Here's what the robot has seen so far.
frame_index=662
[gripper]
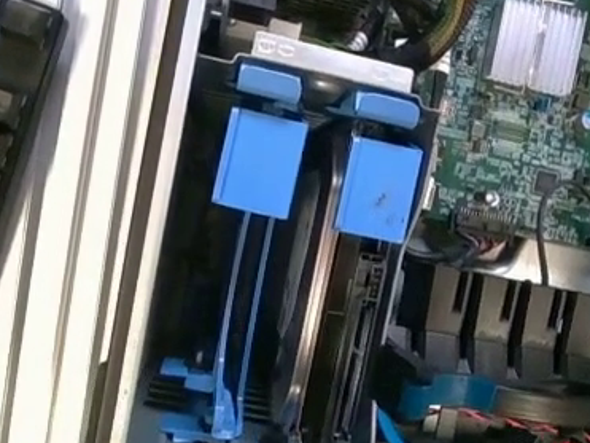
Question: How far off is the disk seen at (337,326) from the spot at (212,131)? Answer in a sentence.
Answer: The segment joining the spot at (212,131) and the disk seen at (337,326) has a length of 6.6 cm.

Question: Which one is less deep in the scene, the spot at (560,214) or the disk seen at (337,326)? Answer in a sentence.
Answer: Depth-wise, of the spot at (560,214) and the disk seen at (337,326), the nearer is the disk seen at (337,326).

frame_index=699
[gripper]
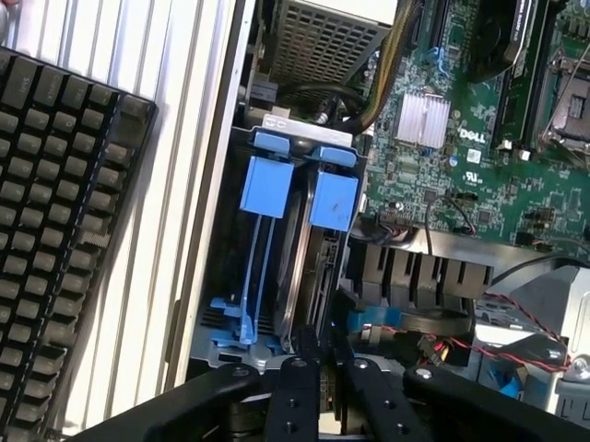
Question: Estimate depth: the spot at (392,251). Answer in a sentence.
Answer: The spot at (392,251) lies at roughly 25.1 cm from the camera.

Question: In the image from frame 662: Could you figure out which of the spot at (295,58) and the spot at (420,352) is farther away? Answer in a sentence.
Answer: From the camera's viewpoint, the farther of the spot at (295,58) and the spot at (420,352) is the spot at (420,352).

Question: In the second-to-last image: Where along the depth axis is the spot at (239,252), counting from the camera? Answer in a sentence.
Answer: In camera coordinates, the spot at (239,252) has a depth of 19.6 cm.

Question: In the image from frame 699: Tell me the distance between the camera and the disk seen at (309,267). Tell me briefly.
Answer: The disk seen at (309,267) sits 18.5 cm from the camera.

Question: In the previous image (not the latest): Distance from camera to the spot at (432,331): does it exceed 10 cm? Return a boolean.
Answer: True

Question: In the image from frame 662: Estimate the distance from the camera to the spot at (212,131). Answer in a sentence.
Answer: The z-distance from the camera to the spot at (212,131) is 18.0 cm.

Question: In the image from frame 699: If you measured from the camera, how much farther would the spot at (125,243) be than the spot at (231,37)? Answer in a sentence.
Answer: The spot at (125,243) is farther from the camera than the spot at (231,37) by 16.0 cm.

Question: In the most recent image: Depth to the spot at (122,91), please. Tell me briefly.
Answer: The spot at (122,91) is at a depth of 29.2 cm.

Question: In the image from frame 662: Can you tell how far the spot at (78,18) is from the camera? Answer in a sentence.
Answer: From the lens, the spot at (78,18) is about 31.6 cm away.

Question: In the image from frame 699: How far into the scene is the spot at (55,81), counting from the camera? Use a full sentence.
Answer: The camera's distance to the spot at (55,81) comes out to 27.2 cm.

